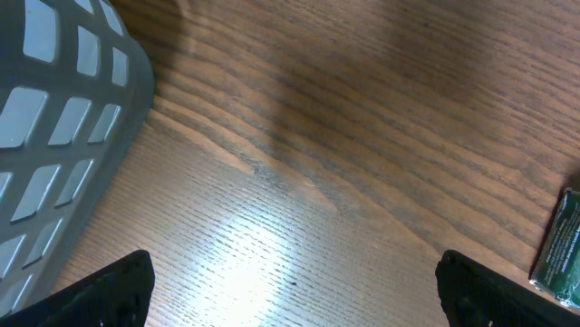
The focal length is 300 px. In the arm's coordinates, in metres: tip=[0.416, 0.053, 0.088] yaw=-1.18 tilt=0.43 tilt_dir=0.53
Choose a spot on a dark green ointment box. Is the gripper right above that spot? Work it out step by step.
Dark green ointment box: pixel (555, 278)
Where the gripper would land: (300, 211)
Offset right in the image ≈ 0.151 m
Offset up in the image ≈ -0.033 m
Image right, in the arm's axes = (cos(yaw), sin(yaw)) = (cos(-1.18), sin(-1.18)) = (0.381, -0.925)
Image up, in the arm's axes = (-sin(yaw), cos(yaw)) = (0.925, 0.381)
Move = offset right · image right + offset up · image up = 0.151 · (0.381, -0.925) + (-0.033) · (0.925, 0.381) = (0.027, -0.152) m
Goal = tip + move = (0.416, 0.053) + (0.027, -0.152) = (0.443, -0.099) m
Length of the move = √(0.027² + (-0.152)²) = 0.154 m
Lined up (within 0.02 m)? 0.154 ≥ 0.02, so no
